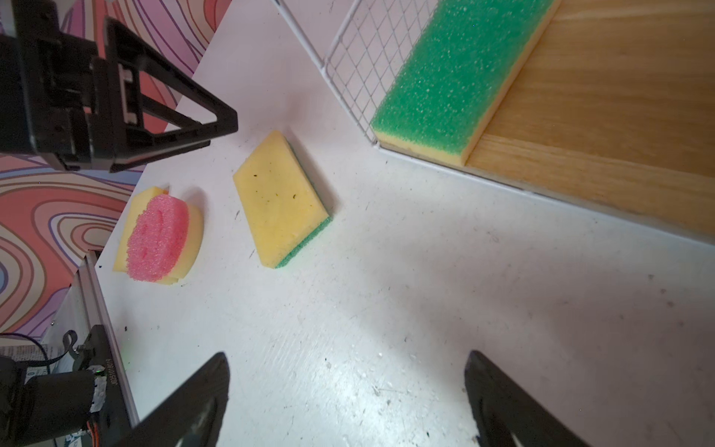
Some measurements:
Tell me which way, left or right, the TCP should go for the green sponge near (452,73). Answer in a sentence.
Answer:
With respect to the fingers, the green sponge near (452,73) is located on the right.
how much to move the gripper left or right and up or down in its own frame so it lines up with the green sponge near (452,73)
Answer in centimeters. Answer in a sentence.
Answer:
Aligning the claw with the green sponge near (452,73) in the end effector's frame takes 6.7 centimeters right and 9.6 centimeters up.
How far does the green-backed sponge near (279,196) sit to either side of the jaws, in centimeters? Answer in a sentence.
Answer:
Relative to the jaws, the side-to-side position of the green-backed sponge near (279,196) is 6.4 centimeters left.
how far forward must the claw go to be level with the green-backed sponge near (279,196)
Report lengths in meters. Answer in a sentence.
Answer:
The along-axis distance from the fingertips to the green-backed sponge near (279,196) works out to 0.155 meters.
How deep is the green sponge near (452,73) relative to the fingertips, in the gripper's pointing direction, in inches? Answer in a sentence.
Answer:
Along where the gripper points, the separation between its tips and the green sponge near (452,73) is 4.7 inches.
